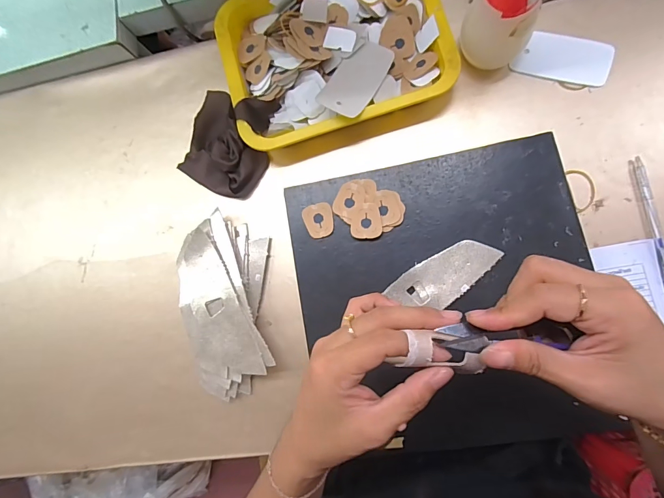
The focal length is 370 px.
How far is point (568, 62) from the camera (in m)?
0.407
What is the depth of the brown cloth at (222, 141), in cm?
44.8
